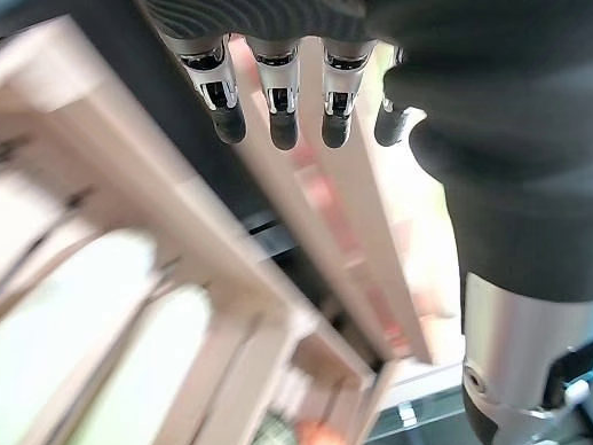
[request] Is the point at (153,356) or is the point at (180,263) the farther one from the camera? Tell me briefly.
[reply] The point at (180,263) is farther.
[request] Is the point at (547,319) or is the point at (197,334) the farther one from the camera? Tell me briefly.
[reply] The point at (197,334) is farther.
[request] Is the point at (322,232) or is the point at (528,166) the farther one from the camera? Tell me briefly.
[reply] The point at (322,232) is farther.
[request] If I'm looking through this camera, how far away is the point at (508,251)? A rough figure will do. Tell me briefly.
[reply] 0.08 m, roughly.
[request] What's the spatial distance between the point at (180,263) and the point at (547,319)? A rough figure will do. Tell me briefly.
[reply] roughly 0.47 m
